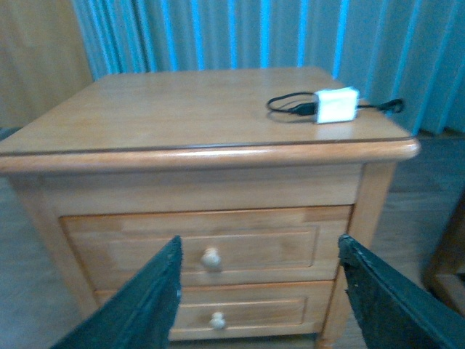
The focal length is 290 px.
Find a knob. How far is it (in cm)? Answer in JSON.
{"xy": [211, 258], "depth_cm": 39.1}
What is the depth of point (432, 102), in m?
1.21
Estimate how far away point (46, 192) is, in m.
0.34
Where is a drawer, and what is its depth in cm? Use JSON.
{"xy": [280, 245], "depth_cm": 39.8}
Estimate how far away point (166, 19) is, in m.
1.11
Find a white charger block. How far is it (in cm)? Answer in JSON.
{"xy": [336, 103], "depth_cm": 33.6}
